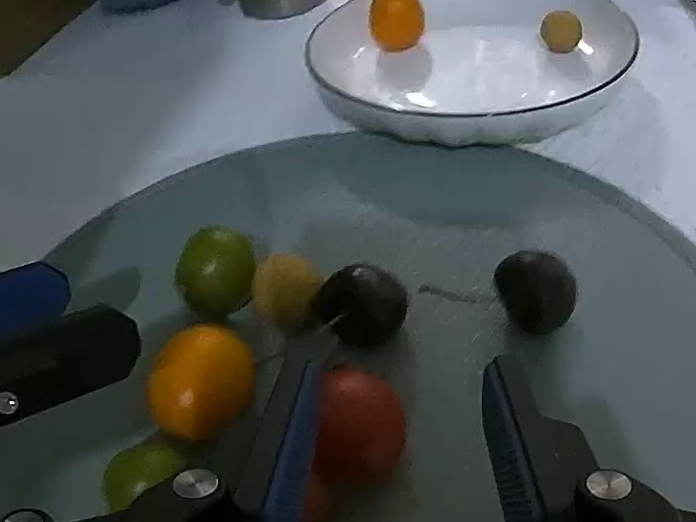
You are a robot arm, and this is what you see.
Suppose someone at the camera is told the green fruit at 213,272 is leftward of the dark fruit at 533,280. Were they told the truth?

Yes

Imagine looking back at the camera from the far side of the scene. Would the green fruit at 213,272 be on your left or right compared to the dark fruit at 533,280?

Right

